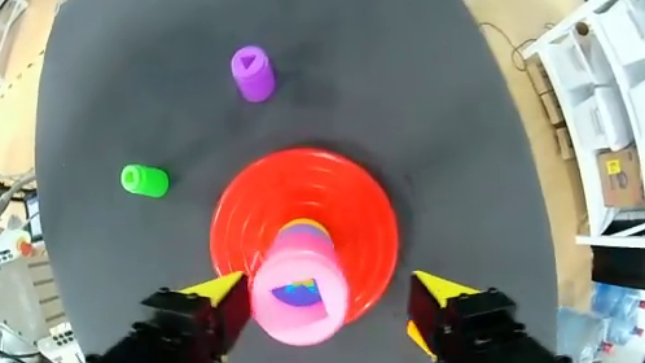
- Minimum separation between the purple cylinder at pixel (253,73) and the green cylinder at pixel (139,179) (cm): 10.7 cm
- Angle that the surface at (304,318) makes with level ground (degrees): 7°
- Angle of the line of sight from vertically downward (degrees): 5°
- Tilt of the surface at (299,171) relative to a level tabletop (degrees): 2°
